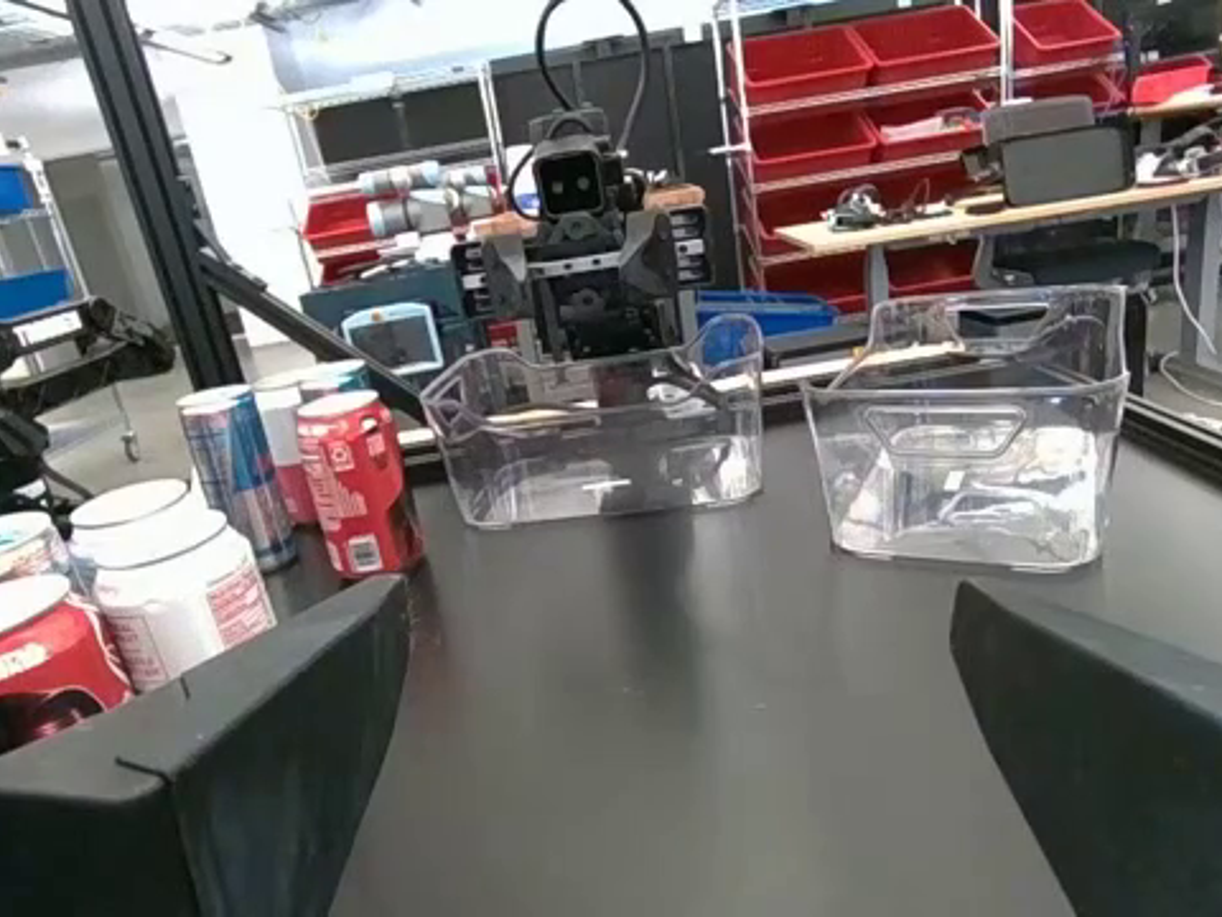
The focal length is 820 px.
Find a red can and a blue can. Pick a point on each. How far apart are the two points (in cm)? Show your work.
Red can: at (11, 671), depth ≈ 29.5 cm
Blue can: at (222, 421), depth ≈ 58.9 cm
Offset across the image ≈ 12.2 cm
Depth offset = 58.9 − 29.5 = 29.4 cm
Total distance = √(offset across the image² + depth offset²) = √(12.2² + 29.4²) = 31.8 cm
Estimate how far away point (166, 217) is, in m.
0.683
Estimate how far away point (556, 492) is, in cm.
62.1
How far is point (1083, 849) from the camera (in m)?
0.082
